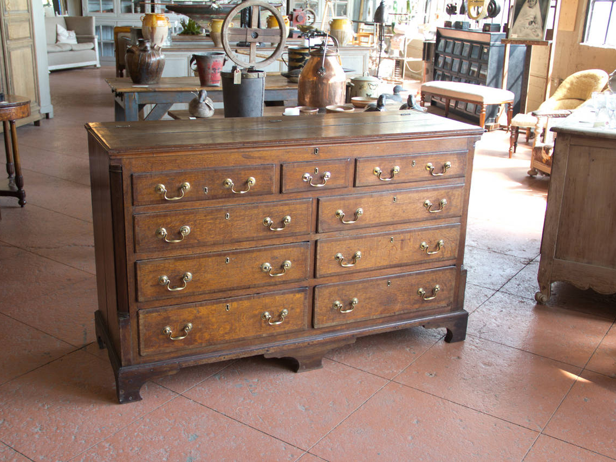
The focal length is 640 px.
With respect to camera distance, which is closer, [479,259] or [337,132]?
[337,132]

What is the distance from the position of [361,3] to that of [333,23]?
9.09m

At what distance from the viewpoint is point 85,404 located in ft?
7.40

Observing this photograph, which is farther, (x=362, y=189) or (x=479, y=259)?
(x=479, y=259)

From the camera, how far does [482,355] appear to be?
2.70 meters

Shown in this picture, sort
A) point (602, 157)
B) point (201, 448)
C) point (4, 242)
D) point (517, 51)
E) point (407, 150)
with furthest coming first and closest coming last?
point (517, 51), point (4, 242), point (602, 157), point (407, 150), point (201, 448)

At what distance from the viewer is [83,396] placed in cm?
230

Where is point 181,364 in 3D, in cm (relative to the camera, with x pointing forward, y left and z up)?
(230, 46, -48)

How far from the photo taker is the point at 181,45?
6.09m

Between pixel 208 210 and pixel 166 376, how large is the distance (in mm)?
658

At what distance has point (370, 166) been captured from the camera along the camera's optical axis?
2.39 m

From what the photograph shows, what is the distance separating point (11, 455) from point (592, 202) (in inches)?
104

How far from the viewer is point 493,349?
2.75 m

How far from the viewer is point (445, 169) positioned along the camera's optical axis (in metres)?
2.52

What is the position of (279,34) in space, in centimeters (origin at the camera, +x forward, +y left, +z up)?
(289, 13, 89)

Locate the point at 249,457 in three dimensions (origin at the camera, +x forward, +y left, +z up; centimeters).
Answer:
(203, 19, -72)

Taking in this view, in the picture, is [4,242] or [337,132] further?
[4,242]

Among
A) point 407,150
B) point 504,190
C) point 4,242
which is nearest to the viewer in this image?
point 407,150

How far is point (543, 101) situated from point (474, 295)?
4.40m

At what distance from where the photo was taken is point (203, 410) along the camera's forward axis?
7.41ft

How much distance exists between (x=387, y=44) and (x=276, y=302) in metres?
10.1

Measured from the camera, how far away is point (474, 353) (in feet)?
8.89

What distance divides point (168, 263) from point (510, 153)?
4.69 metres
